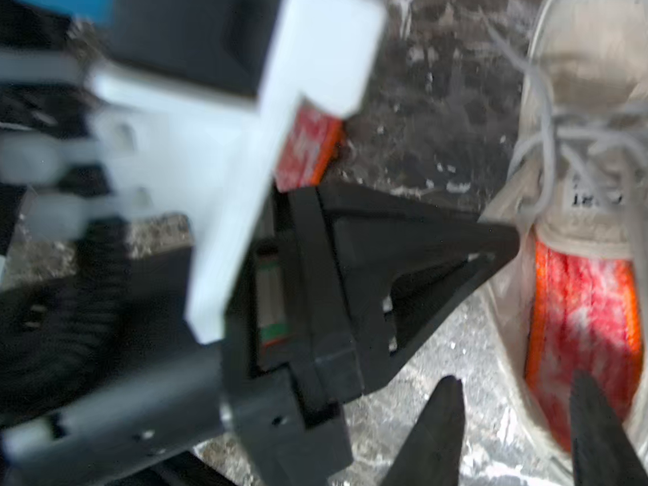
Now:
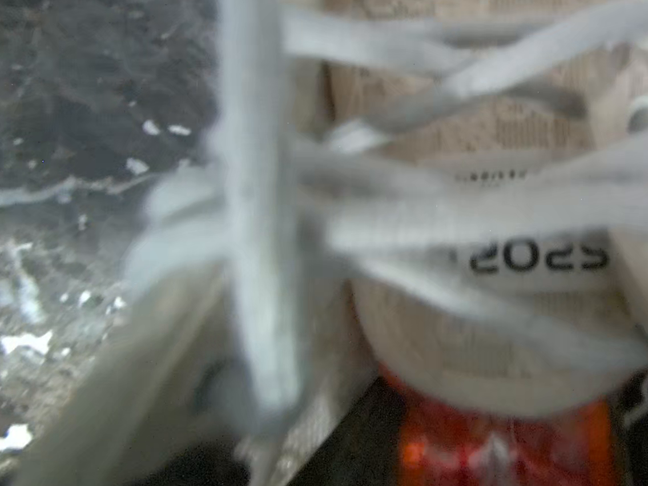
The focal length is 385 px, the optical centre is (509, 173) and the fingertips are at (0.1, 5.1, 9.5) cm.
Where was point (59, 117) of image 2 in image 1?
[404, 161]
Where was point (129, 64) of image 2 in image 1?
[437, 141]
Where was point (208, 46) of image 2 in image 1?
[470, 135]
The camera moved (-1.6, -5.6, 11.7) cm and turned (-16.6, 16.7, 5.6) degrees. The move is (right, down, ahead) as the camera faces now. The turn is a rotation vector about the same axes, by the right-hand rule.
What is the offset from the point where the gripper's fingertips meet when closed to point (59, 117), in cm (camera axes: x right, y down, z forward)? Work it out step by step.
Match in image 1: (404, 161)
Lens distortion: small
Without the rotation = (404, 161) rotated by (16.6, -16.7, -5.6) degrees = (251, 53)
Disparity in x = 251 - 59 = 192 px
Pixels from centre = 251 - 509 = -258 px
Depth = (focal length * move right - pixels from centre * move ahead) / disparity = (385 * (-1.6) - (-258) * 11.7) / 192 = (-616 - (-3018.6)) / 192 = 2402.6 / 192 = 12.5 cm
Right of the camera = (x - centre x) * depth / focal length = (59 - 509) * 12.5 / 385 = -14.6 cm
Down from the camera = (y - centre y) * depth / focal length = (117 - 173) * 12.5 / 385 = -1.8 cm
From the fingertips = (right, down, depth) - fingertips = (-14.6, -1.8, 12.5) - (0.1, 5.1, 9.5) = (-14.7, -6.9, 3.0) cm
If I closed now, would that point be between the fingertips? no
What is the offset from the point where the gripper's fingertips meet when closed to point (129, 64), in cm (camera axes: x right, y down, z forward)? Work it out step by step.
Match in image 1: (437, 141)
Lens distortion: small
Without the rotation = (437, 141) rotated by (16.6, -16.7, -5.6) degrees = (290, 26)
Disparity in x = 290 - 129 = 161 px
Pixels from centre = 290 - 509 = -219 px
Depth = (focal length * move right - pixels from centre * move ahead) / disparity = (385 * (-1.6) - (-219) * 11.7) / 161 = (-616 - (-2562.3)) / 161 = 1946.3 / 161 = 12.1 cm
Right of the camera ~ -12.0 cm
Down from the camera ~ -3.2 cm
From the fingertips = (right, down, depth) - fingertips = (-12.0, -3.2, 12.1) - (0.1, 5.1, 9.5) = (-12.1, -8.3, 2.6) cm
If I closed now, would that point be between the fingertips? no
